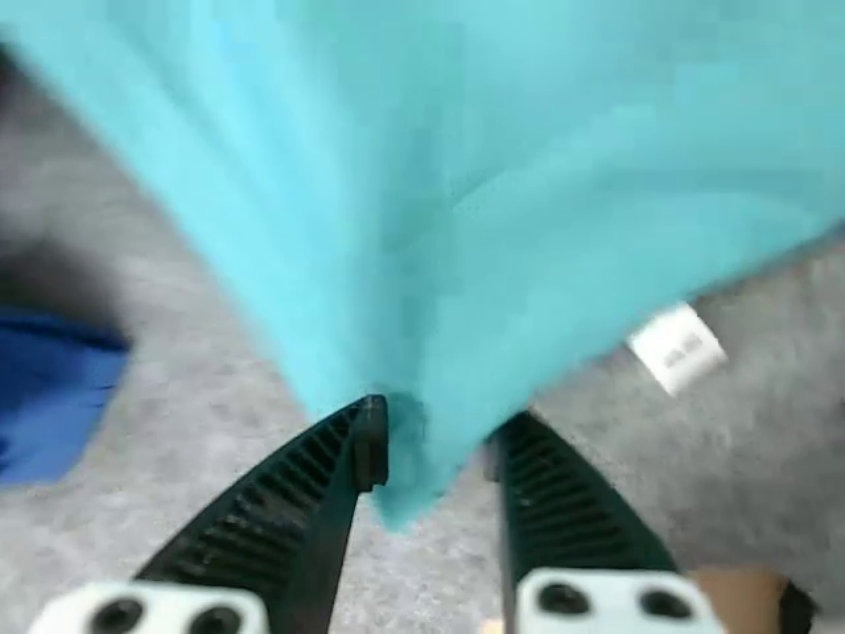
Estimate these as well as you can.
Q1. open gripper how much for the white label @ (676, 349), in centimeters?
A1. In reality, the white label @ (676, 349) is 1.5 centimeters wide.

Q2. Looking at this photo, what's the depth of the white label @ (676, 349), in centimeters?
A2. Measured from the camera, the white label @ (676, 349) is 13.2 centimeters away.

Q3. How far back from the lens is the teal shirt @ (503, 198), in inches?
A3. The teal shirt @ (503, 198) appears at a camera distance of 4.9 inches.

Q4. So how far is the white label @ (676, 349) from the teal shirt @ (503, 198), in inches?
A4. The white label @ (676, 349) and the teal shirt @ (503, 198) are 2.0 inches apart.

